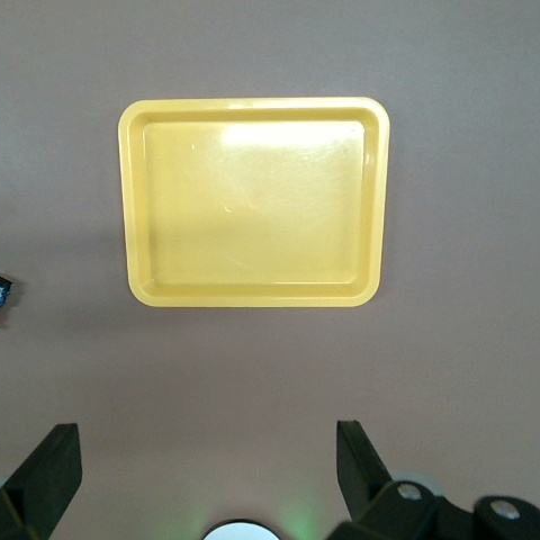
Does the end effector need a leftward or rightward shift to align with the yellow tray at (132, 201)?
left

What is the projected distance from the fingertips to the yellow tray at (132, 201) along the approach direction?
0.412 meters

